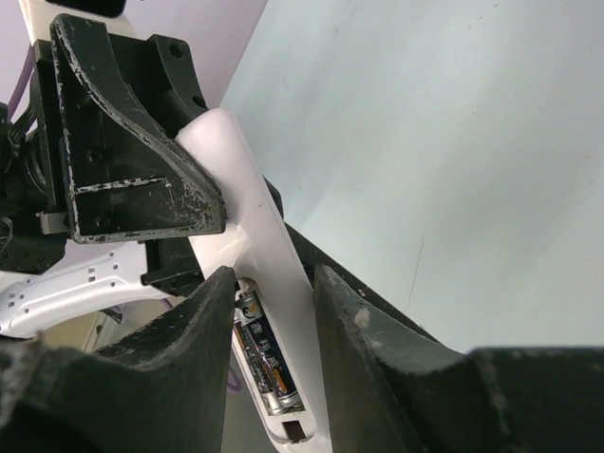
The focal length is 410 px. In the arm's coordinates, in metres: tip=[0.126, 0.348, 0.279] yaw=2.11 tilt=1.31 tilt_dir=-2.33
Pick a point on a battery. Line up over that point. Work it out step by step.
Battery: at (254, 323)
Going straight down, the gripper lands at: (508, 320)
Offset right in the picture ≈ -0.011 m
Offset up in the picture ≈ -0.016 m
Picture right, in the arm's axes = (cos(yaw), sin(yaw)) = (cos(2.11), sin(2.11)) = (-0.513, 0.858)
Picture up, in the arm's axes = (-sin(yaw), cos(yaw)) = (-0.858, -0.513)
Move = offset right * picture right + offset up * picture up = -0.011 * (-0.513, 0.858) + (-0.016) * (-0.858, -0.513) = (0.019, -0.001) m
Goal = tip + move = (0.126, 0.348) + (0.019, -0.001) = (0.145, 0.347) m
Distance to move = sqrt(0.019^2 + (-0.001)^2) = 0.019 m
Lined up before the move (within 0.02 m)? 0.019 < 0.02, so yes
